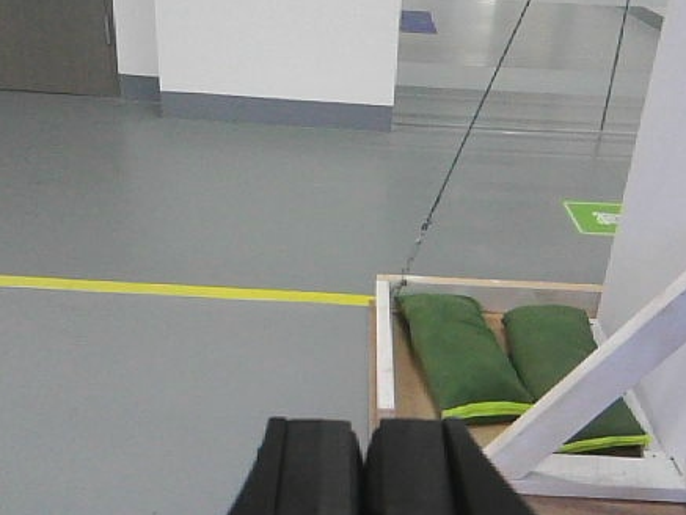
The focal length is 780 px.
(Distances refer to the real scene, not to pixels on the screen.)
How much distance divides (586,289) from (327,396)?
0.707m

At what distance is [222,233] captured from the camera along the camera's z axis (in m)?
2.306

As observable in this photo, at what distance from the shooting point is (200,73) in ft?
10.478

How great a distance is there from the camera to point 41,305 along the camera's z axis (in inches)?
74.65

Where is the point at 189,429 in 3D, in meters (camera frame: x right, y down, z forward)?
(-0.296, 0.332, 1.498)

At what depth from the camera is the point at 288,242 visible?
226.0 cm

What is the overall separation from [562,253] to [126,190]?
1399 mm

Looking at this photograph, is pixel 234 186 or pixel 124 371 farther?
pixel 234 186

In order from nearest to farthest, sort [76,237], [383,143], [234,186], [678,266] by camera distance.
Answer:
[678,266] < [76,237] < [234,186] < [383,143]

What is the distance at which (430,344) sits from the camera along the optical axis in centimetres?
163.1

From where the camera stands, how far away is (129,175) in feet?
8.796

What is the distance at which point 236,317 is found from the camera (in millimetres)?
1876

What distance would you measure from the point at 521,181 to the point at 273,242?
3.394 feet

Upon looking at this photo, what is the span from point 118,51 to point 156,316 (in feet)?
6.335

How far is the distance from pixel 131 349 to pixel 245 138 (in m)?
1.506

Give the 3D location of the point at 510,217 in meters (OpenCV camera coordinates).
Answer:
(0.545, -0.130, 2.501)

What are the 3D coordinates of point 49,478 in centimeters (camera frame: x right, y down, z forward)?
(-51.2, 38.6, 136.9)

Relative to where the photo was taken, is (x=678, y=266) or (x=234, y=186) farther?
(x=234, y=186)

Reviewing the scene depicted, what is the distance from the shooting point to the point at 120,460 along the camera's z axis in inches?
55.59

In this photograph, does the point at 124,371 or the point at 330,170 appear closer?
the point at 124,371

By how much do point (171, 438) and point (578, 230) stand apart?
1.499m

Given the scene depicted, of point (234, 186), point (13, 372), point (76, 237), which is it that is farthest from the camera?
point (234, 186)

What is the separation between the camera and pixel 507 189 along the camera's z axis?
8.914 ft
